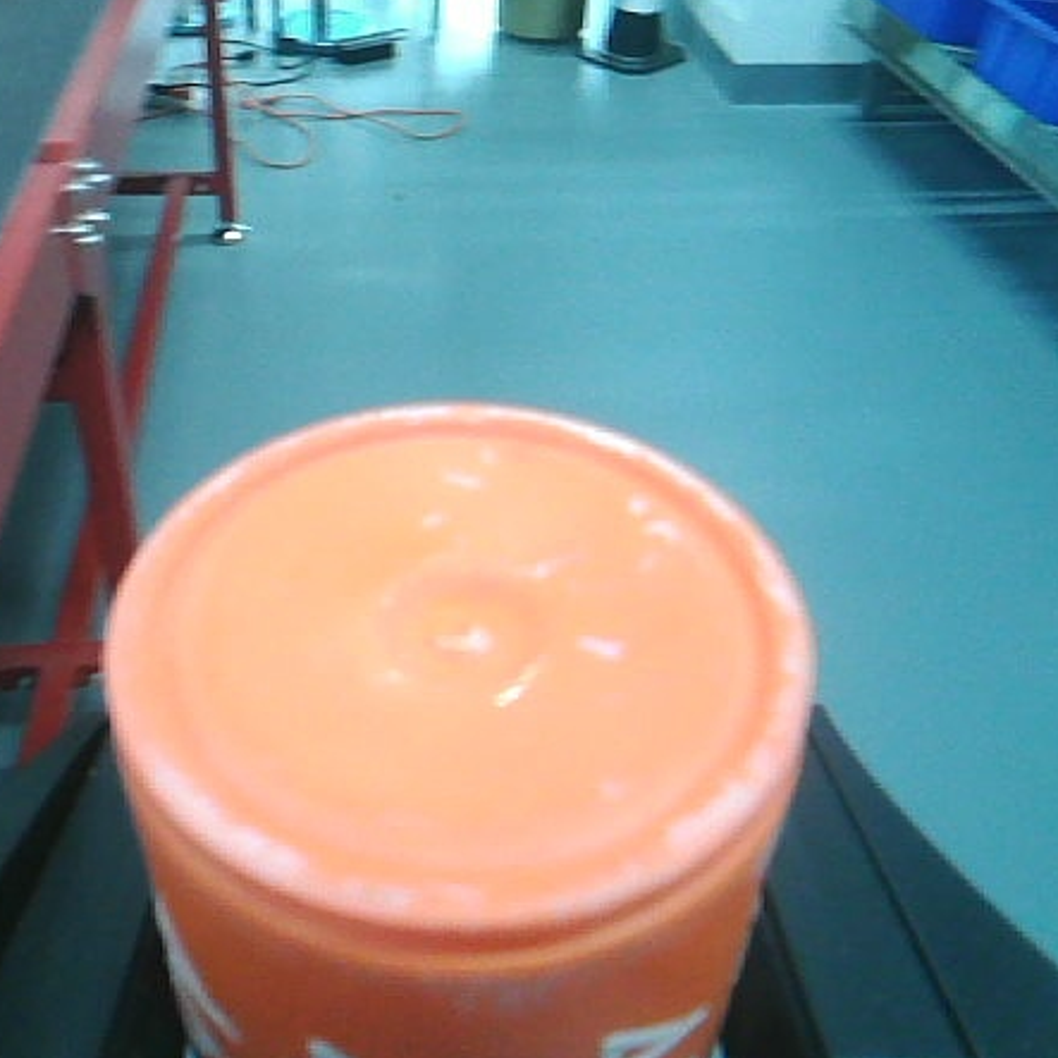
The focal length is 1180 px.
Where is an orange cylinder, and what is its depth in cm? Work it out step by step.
Position in the image: (462, 648)
Edges: (113, 739), (806, 739)
Size in pixels = 806 - 113 = 693 px
Real size ≈ 4.8 cm
Depth = focal length · real size / size in pixels = 1180 · 4.8 / 693 = 8.2 cm
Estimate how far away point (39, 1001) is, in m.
0.084
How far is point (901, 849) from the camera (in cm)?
9.4
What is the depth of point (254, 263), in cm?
228.1
